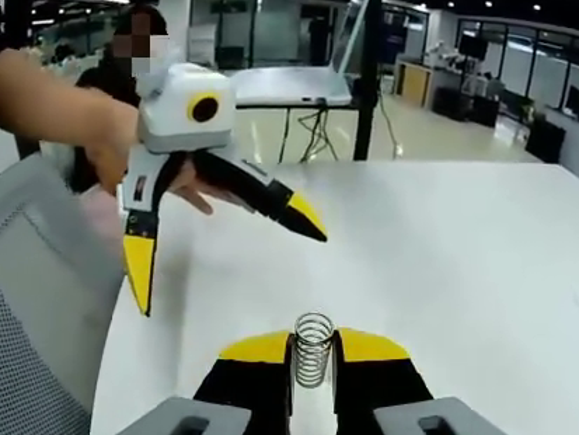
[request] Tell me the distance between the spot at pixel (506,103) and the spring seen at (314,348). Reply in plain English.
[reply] They're about 5.65 m apart.
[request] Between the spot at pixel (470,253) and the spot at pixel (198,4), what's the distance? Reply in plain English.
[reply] That's roughly 5.83 m.
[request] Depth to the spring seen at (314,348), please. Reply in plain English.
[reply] Roughly 0.12 m.
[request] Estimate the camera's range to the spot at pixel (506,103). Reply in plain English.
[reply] I'd say 3.85 m.
